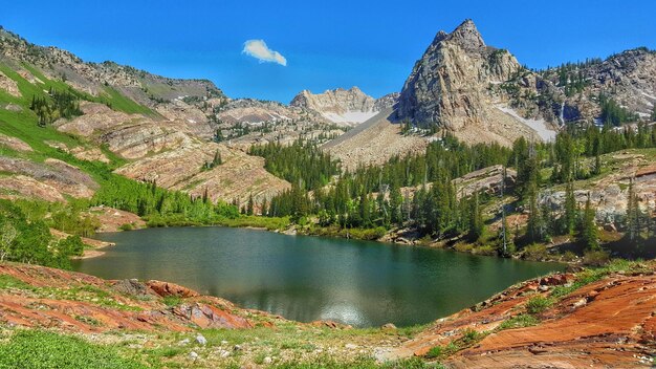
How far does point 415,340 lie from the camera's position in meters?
25.4

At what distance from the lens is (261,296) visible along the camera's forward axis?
204 feet

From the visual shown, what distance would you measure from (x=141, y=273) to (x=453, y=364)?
70.3 m

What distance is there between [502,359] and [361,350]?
9.00 meters

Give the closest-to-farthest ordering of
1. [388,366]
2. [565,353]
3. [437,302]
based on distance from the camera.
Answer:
[565,353], [388,366], [437,302]

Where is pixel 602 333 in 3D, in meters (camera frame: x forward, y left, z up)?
(15.94, -10.80, -5.89)

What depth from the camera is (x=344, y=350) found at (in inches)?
904

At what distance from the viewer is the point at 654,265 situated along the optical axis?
26406mm

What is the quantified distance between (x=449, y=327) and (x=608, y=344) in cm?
1313

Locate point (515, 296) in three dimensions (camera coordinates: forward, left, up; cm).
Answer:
(3164, -1464, -873)

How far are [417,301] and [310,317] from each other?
17344 mm

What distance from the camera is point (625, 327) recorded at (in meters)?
15.8

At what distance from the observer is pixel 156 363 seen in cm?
1831

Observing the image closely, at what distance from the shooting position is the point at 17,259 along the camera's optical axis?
60.6 m

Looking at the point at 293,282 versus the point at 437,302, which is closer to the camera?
the point at 437,302

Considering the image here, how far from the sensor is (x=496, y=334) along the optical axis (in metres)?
19.5

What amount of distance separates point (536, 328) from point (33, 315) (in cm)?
2716

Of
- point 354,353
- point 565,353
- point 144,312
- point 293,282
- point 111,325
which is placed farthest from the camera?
point 293,282

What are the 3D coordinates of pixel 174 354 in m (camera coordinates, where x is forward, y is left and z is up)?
(20.56, 7.81, -8.66)

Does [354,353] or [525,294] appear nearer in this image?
[354,353]

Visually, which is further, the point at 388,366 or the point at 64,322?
the point at 64,322

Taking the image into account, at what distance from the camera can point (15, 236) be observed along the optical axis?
59.3 meters

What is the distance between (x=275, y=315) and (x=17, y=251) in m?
41.7
